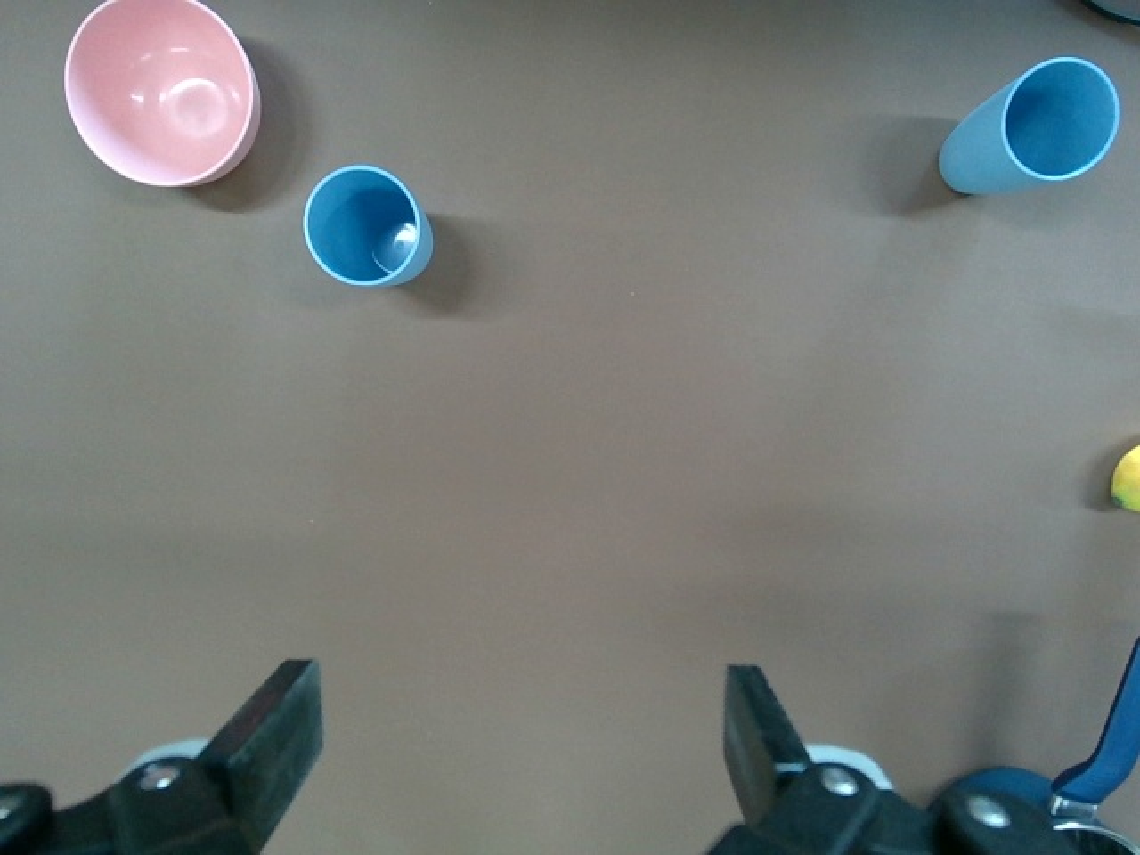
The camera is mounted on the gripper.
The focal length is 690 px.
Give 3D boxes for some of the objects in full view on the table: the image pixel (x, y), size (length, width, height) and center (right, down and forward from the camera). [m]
- blue cup: [1055, 122], [0.082, 0.079, 0.097], [0.332, -0.216, 0.507] m
- blue cup: [362, 225], [0.084, 0.077, 0.104], [-0.138, -0.144, 0.515] m

